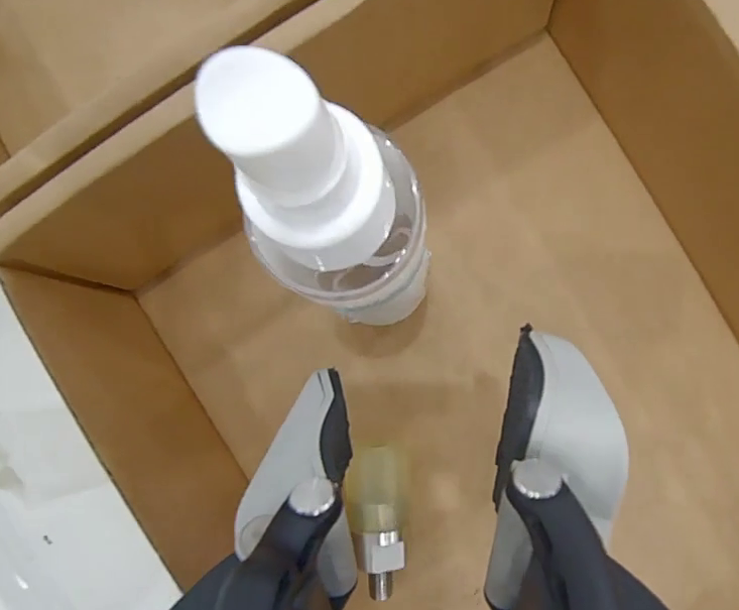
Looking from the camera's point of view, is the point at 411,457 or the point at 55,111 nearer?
the point at 411,457

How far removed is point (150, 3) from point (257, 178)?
204mm

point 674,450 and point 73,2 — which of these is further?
point 73,2

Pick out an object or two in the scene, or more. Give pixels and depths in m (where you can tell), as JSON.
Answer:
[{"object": "yellowish cap", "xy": [376, 519]}, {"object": "white cap", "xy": [329, 204], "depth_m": 0.083}]

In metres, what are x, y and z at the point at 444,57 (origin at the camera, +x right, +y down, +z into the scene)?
(0.027, -0.090, 0.184)

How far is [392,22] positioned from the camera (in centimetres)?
15.5

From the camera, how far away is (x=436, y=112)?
20.3cm

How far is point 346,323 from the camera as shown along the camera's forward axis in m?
0.200

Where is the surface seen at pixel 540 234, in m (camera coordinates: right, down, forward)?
(0.068, -0.029, 0.192)

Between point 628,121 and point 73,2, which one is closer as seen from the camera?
point 628,121

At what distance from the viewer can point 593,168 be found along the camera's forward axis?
0.627 ft

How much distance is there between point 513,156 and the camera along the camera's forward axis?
196 millimetres

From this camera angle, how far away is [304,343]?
202 millimetres

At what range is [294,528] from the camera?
0.265 feet

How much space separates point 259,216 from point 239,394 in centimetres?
13.0

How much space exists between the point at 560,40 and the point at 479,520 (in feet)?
0.640

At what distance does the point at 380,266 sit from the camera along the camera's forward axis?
0.108 metres

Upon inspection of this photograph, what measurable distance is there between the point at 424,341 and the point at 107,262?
11.8 cm
